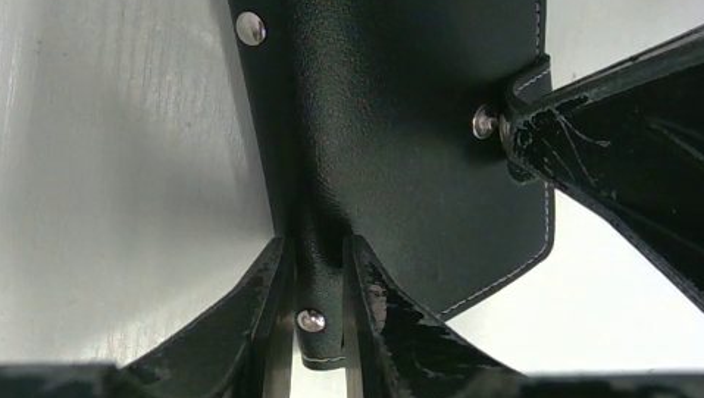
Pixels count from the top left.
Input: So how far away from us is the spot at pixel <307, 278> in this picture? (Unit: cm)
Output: 15.2 centimeters.
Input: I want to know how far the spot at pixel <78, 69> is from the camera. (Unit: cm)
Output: 12.2 centimeters.
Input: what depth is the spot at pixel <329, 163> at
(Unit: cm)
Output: 14.2 centimeters.
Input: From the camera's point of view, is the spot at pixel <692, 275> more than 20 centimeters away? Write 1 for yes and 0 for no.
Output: 0
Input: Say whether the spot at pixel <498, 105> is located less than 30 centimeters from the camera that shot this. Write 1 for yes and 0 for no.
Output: 1
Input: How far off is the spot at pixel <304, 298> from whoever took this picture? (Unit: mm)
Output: 155 millimeters.
